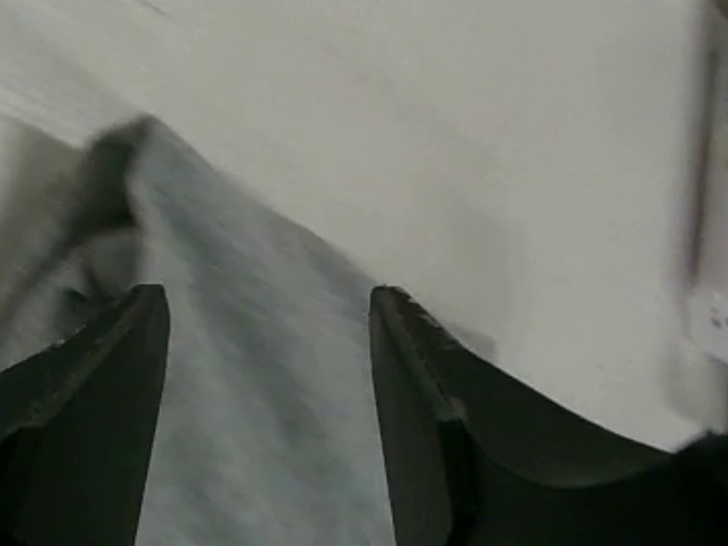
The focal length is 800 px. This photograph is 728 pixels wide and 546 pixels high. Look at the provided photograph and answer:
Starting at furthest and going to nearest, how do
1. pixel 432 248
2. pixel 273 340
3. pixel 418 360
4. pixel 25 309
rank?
pixel 432 248
pixel 273 340
pixel 25 309
pixel 418 360

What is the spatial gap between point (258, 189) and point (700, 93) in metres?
0.517

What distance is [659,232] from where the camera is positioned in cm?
57.8

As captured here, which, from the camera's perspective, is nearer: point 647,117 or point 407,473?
point 407,473

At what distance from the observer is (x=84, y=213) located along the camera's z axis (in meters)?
0.180

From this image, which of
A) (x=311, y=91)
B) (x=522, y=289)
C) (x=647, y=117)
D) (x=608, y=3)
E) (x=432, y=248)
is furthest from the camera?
(x=647, y=117)

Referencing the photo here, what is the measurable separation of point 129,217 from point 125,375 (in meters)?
0.070

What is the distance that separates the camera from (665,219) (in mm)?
590

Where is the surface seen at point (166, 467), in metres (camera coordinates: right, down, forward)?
(-0.051, 0.050, 0.205)

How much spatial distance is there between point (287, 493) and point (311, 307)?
59mm

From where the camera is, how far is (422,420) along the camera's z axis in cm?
9.7

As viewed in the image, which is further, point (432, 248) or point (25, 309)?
point (432, 248)

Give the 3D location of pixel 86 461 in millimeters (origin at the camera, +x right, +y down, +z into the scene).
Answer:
(-34, 23, 97)

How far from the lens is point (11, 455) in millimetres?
73

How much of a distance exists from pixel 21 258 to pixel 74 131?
0.035 m

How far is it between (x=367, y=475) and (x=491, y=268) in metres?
0.147

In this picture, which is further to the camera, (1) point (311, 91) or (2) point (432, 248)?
(2) point (432, 248)

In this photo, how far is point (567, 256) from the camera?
45.0 centimetres

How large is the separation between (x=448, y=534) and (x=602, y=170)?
43.2cm

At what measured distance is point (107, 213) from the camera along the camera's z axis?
180 millimetres

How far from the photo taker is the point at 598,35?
18.56 inches

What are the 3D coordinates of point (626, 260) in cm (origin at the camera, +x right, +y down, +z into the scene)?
(16.7, -0.9, 52.9)

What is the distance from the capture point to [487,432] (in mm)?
81
